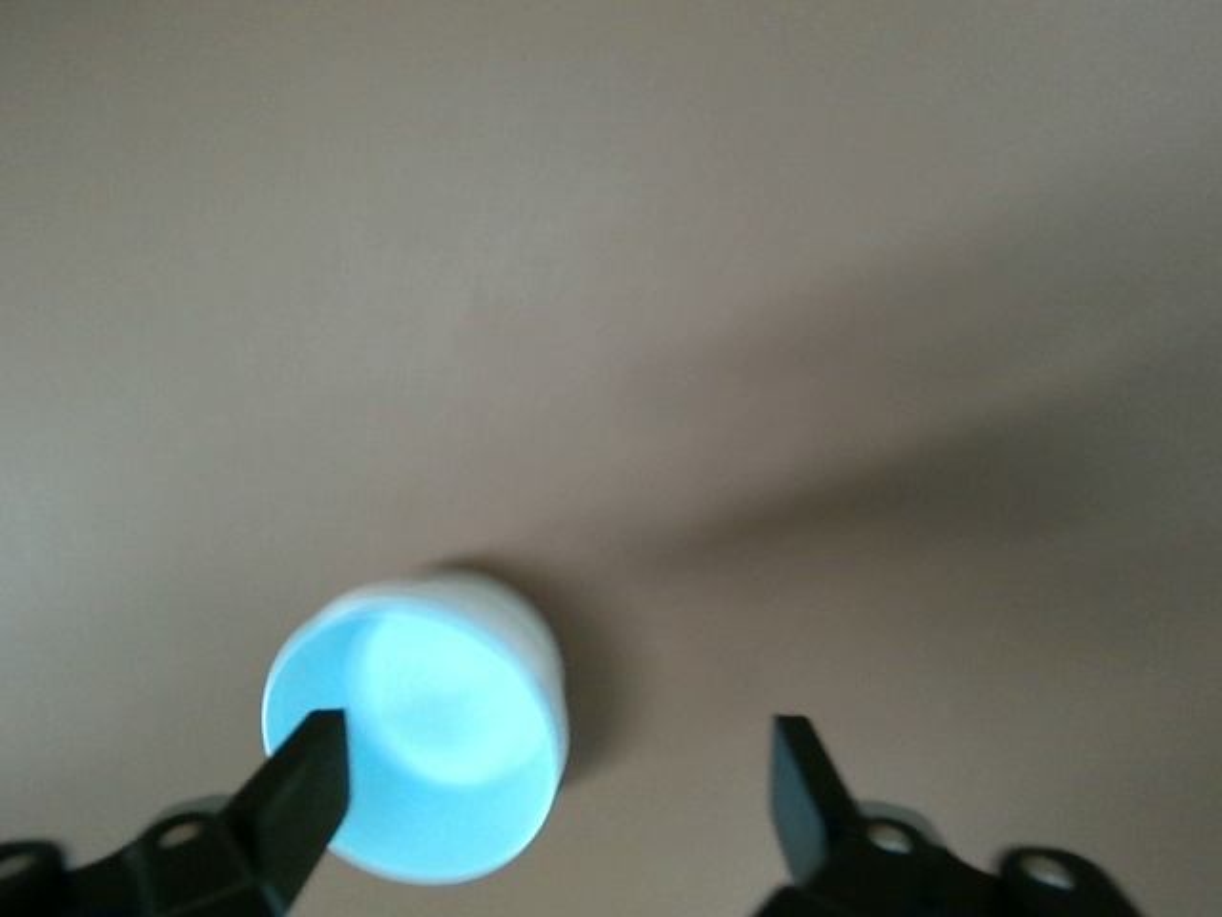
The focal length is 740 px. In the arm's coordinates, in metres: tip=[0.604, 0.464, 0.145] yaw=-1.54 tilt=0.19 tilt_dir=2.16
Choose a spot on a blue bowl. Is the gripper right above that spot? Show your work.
Blue bowl: at (430, 747)
Spot straight below the gripper: (643, 529)
Offset right in the picture ≈ -0.087 m
Offset up in the picture ≈ -0.089 m
Picture right, in the arm's axes = (cos(yaw), sin(yaw)) = (cos(-1.54), sin(-1.54)) = (0.031, -1.000)
Picture up, in the arm's axes = (-sin(yaw), cos(yaw)) = (1.000, 0.031)
Move = offset right × picture right + offset up × picture up = -0.087 × (0.031, -1.000) + (-0.089) × (1.000, 0.031) = (-0.092, 0.084) m
New position = tip + move = (0.604, 0.464) + (-0.092, 0.084) = (0.512, 0.548) m
Distance to move = √((-0.092)² + 0.084²) = 0.125 m
Lined up (within 0.02 m)? 0.125 ≥ 0.02, so no
